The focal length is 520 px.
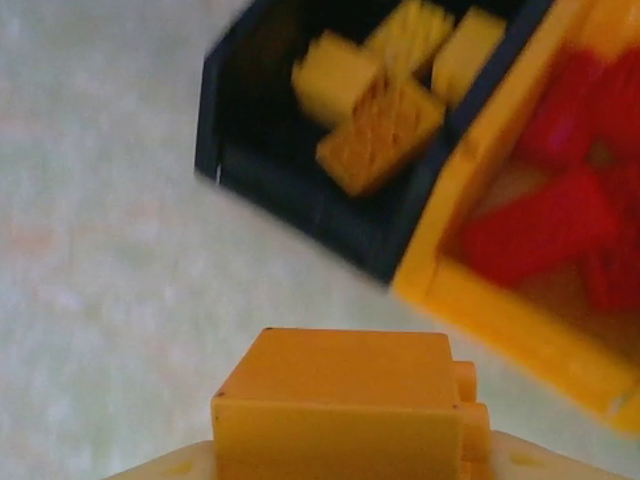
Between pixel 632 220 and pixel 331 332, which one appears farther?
pixel 632 220

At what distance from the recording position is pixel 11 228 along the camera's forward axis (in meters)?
0.318

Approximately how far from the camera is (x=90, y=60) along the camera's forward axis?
1.151 ft

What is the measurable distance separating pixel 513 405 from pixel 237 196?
0.565ft

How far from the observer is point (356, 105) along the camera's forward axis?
272 mm

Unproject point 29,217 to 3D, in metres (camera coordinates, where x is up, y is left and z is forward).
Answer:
(0.013, 0.176, 0.318)

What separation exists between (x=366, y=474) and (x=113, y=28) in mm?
365

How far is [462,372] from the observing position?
0.296 feet

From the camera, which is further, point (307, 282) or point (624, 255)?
point (307, 282)

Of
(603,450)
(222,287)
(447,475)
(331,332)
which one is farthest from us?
(222,287)

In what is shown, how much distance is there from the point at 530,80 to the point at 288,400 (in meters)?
0.183

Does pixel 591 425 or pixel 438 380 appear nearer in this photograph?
pixel 438 380

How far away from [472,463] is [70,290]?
27.7 centimetres

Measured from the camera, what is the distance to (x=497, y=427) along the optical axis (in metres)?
0.239

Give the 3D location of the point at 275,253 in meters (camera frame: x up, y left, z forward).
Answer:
(-0.008, 0.024, 0.286)

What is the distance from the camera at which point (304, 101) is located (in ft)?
0.969

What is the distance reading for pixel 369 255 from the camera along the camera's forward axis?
23.6cm

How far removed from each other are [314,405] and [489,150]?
16.0 cm

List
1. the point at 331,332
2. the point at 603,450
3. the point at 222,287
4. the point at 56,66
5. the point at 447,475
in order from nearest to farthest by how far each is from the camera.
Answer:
1. the point at 447,475
2. the point at 331,332
3. the point at 603,450
4. the point at 222,287
5. the point at 56,66

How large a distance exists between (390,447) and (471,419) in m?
0.015

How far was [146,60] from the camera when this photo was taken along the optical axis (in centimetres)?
34.4

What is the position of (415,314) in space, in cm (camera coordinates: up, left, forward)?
(-3.8, -4.9, 26.3)

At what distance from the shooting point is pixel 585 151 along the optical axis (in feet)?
0.833
